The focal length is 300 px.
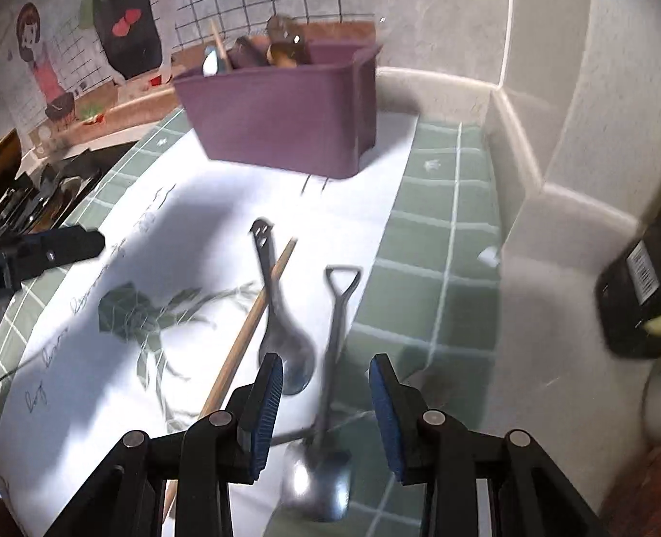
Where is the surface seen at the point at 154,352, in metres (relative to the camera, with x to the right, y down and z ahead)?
(-0.119, 0.055, 0.169)

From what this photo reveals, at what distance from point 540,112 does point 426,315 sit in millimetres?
172

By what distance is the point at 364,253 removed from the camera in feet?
0.646

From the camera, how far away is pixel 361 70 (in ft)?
0.606

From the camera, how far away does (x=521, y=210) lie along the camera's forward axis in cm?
16.1

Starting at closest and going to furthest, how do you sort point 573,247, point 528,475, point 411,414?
point 528,475, point 411,414, point 573,247

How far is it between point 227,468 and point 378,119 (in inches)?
13.46

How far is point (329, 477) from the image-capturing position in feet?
0.385

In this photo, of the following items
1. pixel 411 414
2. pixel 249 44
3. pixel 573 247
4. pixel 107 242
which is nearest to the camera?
pixel 411 414

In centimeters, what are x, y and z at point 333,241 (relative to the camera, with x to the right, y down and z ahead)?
(0.2, -1.9, 20.7)

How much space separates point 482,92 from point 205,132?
1.005 ft

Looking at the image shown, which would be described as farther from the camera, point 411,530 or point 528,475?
point 411,530

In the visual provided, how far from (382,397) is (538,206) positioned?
0.510ft

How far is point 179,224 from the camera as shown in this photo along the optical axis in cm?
23.9

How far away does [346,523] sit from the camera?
10.1cm

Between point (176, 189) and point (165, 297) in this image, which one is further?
point (176, 189)

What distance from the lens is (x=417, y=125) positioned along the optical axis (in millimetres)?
293

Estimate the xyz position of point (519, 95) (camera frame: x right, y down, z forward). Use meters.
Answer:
(0.174, -0.162, 0.196)

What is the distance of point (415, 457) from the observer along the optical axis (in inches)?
2.48

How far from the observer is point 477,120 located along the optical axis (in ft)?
0.941

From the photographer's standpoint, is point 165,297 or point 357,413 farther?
point 165,297

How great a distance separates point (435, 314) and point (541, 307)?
0.080 metres

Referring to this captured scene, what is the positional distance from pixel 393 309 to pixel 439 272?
0.133 feet
